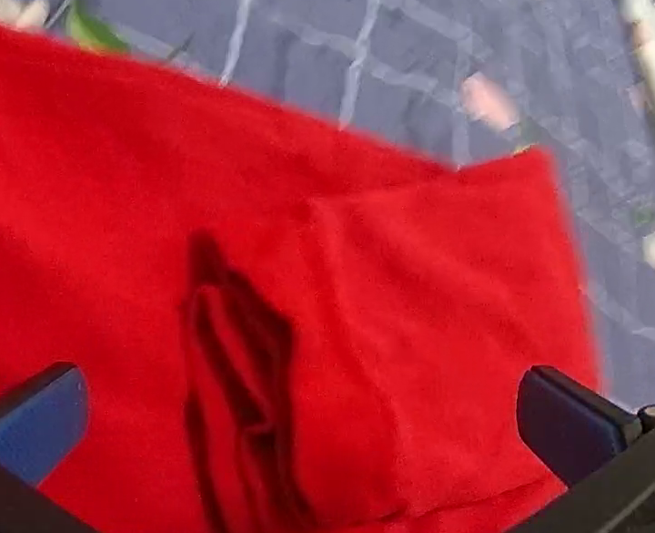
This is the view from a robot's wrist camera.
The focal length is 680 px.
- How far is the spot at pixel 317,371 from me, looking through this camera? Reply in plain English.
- 0.194 m or so.
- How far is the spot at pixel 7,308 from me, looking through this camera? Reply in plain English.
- 0.148 m or so.
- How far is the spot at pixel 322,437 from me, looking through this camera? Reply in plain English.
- 0.185 m or so.
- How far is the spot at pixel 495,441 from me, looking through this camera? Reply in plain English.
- 0.235 m or so.
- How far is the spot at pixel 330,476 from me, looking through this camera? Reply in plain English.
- 0.183 m or so.
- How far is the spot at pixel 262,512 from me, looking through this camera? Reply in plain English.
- 0.180 m or so.
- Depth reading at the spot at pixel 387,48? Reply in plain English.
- It's roughly 0.336 m from the lens.
